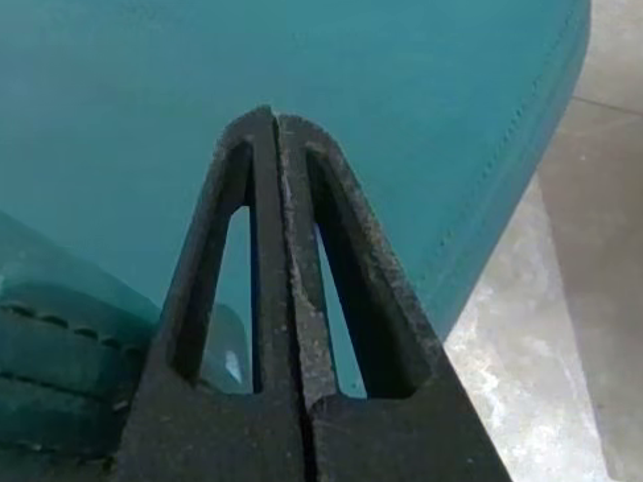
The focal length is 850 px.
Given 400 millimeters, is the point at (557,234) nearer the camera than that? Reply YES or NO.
NO

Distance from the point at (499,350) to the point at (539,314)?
~67 millimeters

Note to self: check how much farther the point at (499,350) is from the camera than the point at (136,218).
~659 millimeters

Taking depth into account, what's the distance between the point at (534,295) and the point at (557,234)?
~97 millimeters

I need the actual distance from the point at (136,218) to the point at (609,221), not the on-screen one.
~871 millimeters

